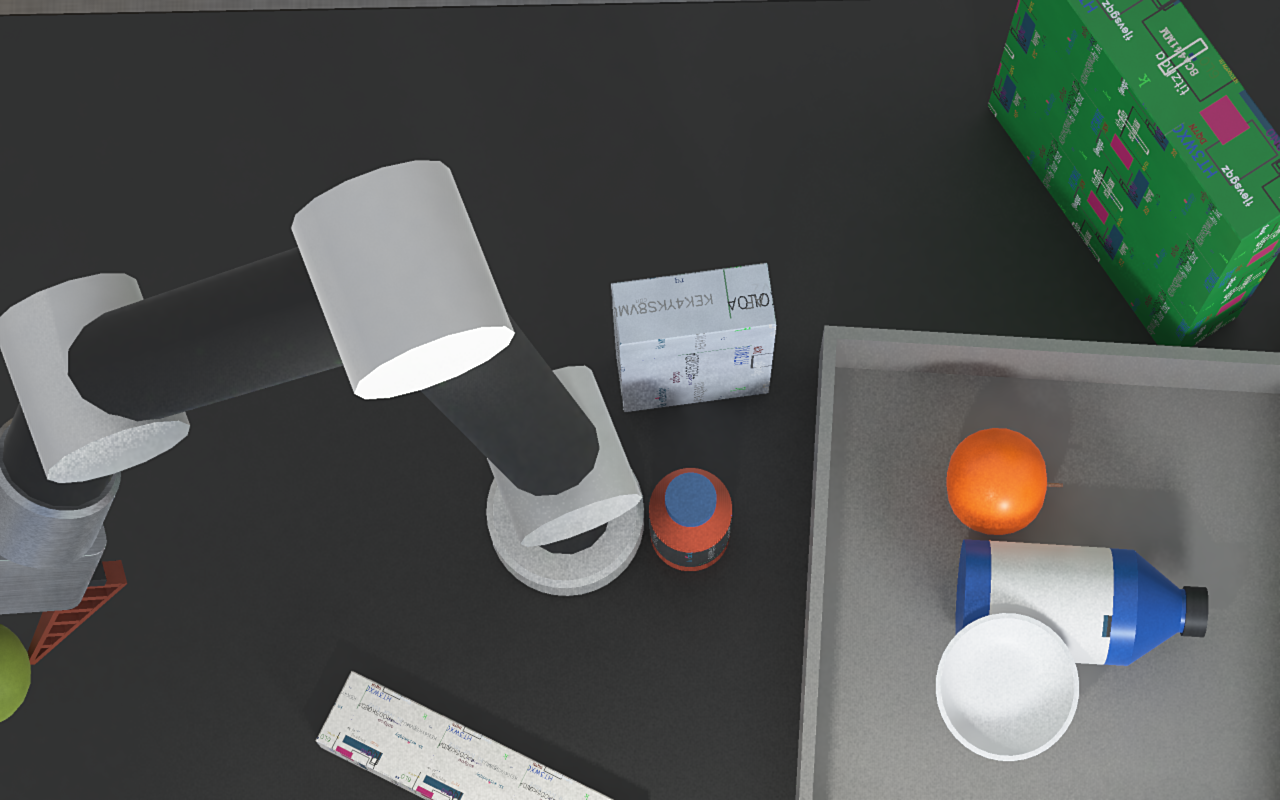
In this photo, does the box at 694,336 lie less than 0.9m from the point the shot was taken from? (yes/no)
No.
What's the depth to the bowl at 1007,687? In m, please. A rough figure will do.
Depth: 2.0m.
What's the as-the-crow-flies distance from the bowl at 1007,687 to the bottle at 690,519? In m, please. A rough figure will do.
Roughly 0.2m in a straight line.
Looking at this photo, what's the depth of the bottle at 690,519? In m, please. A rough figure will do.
It's 2.0m away.
